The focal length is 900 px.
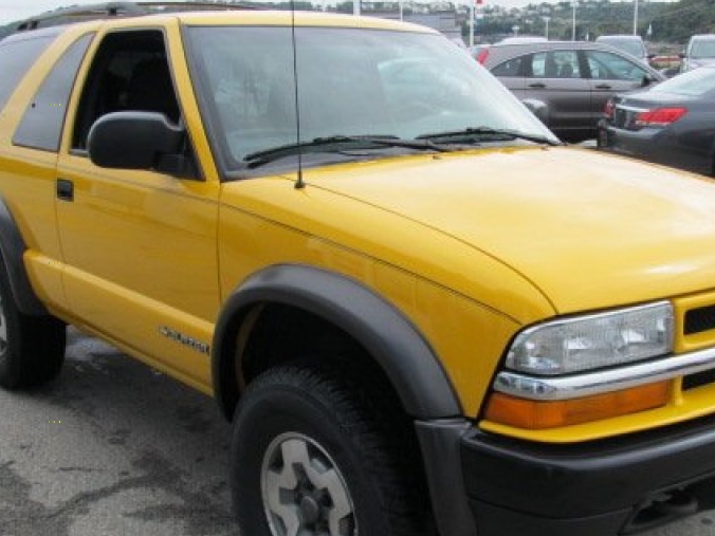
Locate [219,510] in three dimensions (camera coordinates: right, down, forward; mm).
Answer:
(-523, 919, 3400)

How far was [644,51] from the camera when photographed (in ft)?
90.6

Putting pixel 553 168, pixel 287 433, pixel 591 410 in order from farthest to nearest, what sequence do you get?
pixel 553 168 > pixel 287 433 > pixel 591 410

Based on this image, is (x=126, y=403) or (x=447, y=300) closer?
(x=447, y=300)

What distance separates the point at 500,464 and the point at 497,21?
59.6m

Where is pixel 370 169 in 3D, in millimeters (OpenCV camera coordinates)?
(44, -321, 2954)

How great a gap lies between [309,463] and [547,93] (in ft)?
37.5

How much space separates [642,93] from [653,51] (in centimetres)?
4190

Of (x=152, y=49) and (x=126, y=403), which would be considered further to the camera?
(x=126, y=403)

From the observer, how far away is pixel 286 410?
2534 mm

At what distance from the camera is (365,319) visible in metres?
2.32

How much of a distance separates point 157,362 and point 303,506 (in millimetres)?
1124

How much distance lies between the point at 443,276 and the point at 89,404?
2869 millimetres

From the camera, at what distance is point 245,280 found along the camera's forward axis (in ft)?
9.12

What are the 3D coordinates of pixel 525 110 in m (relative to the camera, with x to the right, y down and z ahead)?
(0.73, -0.69, 3.95)

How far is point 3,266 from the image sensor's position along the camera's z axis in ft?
14.5

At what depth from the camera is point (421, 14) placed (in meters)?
27.3

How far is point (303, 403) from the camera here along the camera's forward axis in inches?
97.1

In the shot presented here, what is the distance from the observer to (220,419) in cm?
430

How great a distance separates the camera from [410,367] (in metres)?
2.20

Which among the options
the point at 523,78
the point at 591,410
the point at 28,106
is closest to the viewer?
the point at 591,410

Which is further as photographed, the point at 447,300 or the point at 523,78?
the point at 523,78

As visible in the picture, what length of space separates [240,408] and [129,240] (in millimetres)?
995
